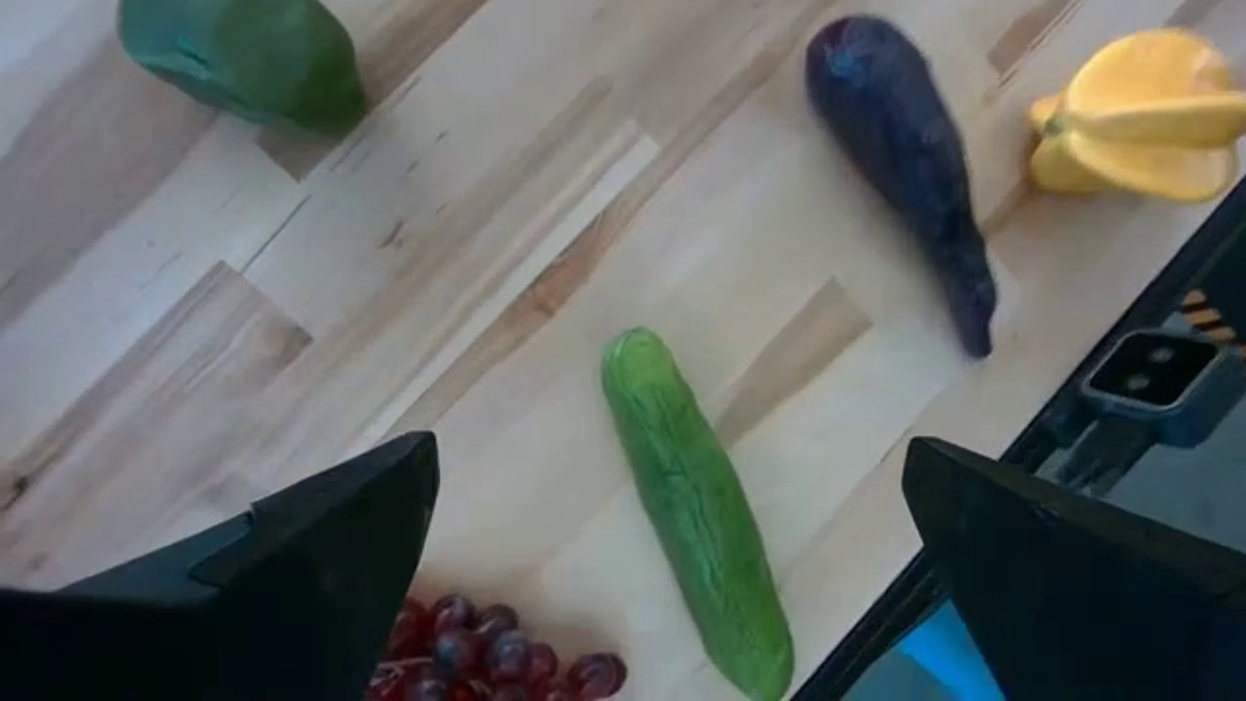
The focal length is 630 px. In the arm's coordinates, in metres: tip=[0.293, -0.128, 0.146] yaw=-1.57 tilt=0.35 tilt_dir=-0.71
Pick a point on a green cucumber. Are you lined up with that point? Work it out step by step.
Green cucumber: pixel (696, 511)
Spot straight below the gripper: (563, 371)
Offset right in the picture ≈ 0.048 m
Offset up in the picture ≈ -0.054 m
Picture right, in the arm's axes = (cos(yaw), sin(yaw)) = (cos(-1.57), sin(-1.57)) = (0.001, -1.000)
Picture up, in the arm's axes = (-sin(yaw), cos(yaw)) = (1.000, 0.001)
Move = offset right × picture right + offset up × picture up = 0.048 × (0.001, -1.000) + (-0.054) × (1.000, 0.001) = (-0.054, -0.048) m
New position = tip + move = (0.293, -0.128) + (-0.054, -0.048) = (0.239, -0.176) m
Distance to move = √((-0.054)² + (-0.048)²) = 0.072 m
Lined up (within 0.02 m)? 0.072 ≥ 0.02, so no
